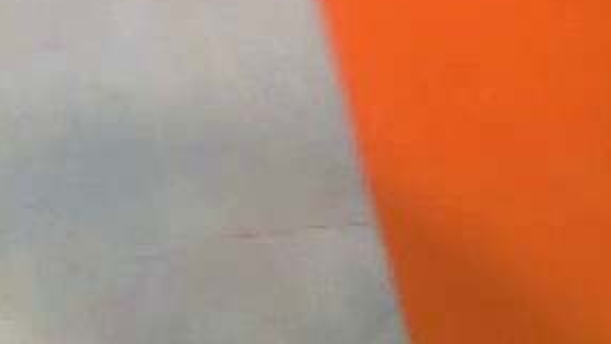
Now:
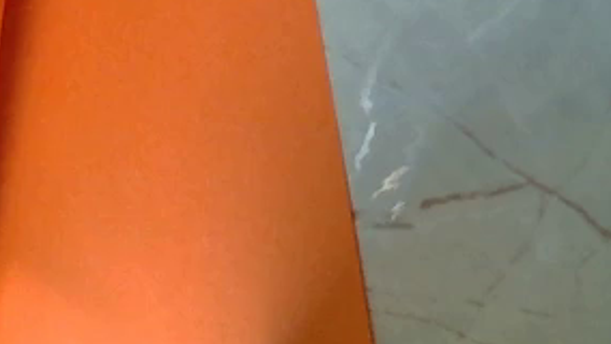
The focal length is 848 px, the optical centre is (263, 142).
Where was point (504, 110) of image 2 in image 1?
out of view
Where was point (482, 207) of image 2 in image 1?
out of view
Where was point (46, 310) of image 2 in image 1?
out of view
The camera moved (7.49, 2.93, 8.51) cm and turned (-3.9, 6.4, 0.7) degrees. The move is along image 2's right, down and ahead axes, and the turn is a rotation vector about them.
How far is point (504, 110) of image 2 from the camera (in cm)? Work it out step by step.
Match in image 1: out of view, so can't triangulate
Depth: about 6.0 cm
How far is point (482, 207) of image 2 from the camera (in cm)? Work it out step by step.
Match in image 1: out of view, so can't triangulate
Depth: about 6.4 cm
